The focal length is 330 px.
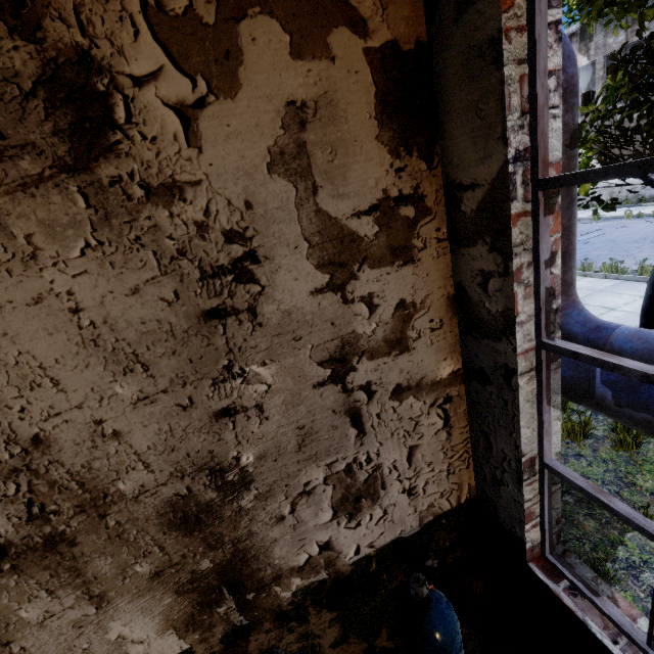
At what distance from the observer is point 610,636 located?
5.80 feet

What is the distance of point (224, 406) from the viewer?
1699mm

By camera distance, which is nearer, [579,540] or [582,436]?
[579,540]

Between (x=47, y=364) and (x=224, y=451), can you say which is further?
(x=224, y=451)

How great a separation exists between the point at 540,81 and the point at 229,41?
49.6 inches

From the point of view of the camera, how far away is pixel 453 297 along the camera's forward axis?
200 centimetres

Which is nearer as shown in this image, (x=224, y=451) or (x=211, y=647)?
(x=224, y=451)

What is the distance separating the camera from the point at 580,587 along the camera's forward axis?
1956mm

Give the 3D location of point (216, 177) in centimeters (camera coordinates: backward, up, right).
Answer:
(-144, 66, -49)

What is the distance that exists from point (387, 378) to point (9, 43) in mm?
2140

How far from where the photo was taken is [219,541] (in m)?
1.88

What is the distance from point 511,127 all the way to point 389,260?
0.76 m

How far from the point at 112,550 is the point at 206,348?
118 cm

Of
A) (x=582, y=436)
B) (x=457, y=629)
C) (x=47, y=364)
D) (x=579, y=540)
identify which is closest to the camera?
(x=47, y=364)

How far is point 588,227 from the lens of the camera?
632 inches

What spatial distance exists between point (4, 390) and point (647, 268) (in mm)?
12537

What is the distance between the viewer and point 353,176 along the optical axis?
5.33 feet

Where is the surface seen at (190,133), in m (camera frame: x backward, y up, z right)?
(-1.37, 0.81, -0.57)

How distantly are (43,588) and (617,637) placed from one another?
9.84ft

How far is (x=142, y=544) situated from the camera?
174 cm

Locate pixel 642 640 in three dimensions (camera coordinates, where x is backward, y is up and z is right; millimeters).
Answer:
(-1691, -1620, 1631)

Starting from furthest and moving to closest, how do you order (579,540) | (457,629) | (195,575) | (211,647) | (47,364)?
(579,540) → (211,647) → (195,575) → (457,629) → (47,364)

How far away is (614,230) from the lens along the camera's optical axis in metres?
14.3
